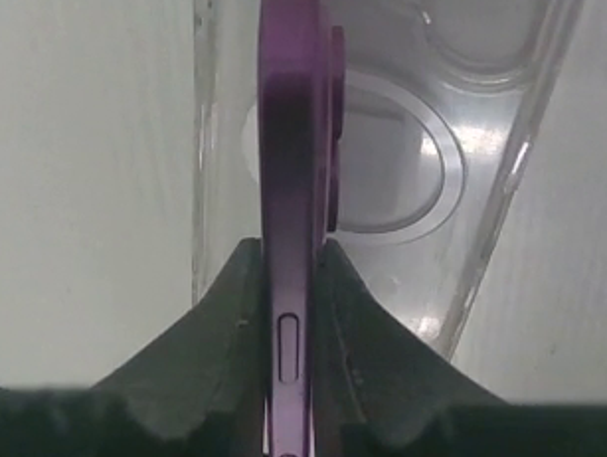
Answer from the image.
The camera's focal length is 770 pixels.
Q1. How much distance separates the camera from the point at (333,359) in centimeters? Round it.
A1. Close to 9 cm.

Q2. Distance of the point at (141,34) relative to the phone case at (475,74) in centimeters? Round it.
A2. It comes to 8 cm.

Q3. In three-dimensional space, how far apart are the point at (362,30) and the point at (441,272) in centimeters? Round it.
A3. It comes to 7 cm.

